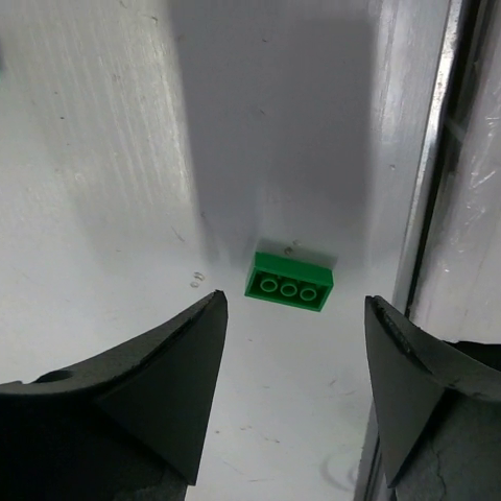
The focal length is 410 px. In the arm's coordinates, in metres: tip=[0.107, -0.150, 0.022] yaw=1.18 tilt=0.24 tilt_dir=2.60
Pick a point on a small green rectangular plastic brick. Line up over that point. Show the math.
Small green rectangular plastic brick: pixel (283, 281)
Going straight down, the gripper lands at: (294, 279)
Gap right in the image ≈ -0.005 m
Gap up in the image ≈ -0.002 m
Image right, in the arm's axes = (cos(yaw), sin(yaw)) = (cos(1.18), sin(1.18)) = (0.381, 0.925)
Image up, in the arm's axes = (-sin(yaw), cos(yaw)) = (-0.925, 0.381)
Move = gap right * image right + gap up * image up = -0.005 * (0.381, 0.925) + (-0.002) * (-0.925, 0.381) = (0.000, -0.005) m
New position = tip + move = (0.107, -0.150) + (0.000, -0.005) = (0.107, -0.155) m
Distance to move = sqrt(0.000^2 + (-0.005)^2) = 0.005 m
Lined up to begin with (within 0.02 m)? 0.005 < 0.02, so yes
